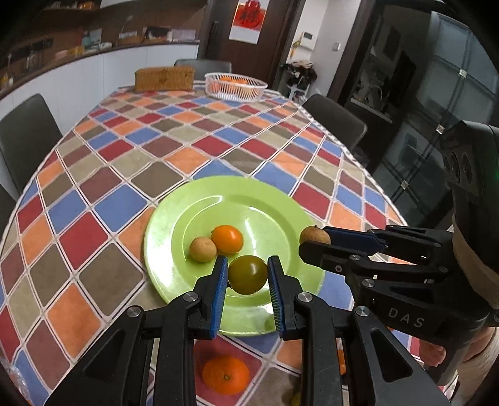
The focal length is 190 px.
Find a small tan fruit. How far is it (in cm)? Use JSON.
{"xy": [203, 249], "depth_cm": 19.6}
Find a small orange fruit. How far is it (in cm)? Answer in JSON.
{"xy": [227, 239], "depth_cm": 20.7}
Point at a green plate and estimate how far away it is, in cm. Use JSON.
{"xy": [193, 215], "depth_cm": 24.4}
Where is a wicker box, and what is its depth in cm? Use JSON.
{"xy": [164, 78], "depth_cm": 58.6}
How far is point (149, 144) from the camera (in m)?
0.34
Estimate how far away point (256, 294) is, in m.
0.20
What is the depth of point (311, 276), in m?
0.21
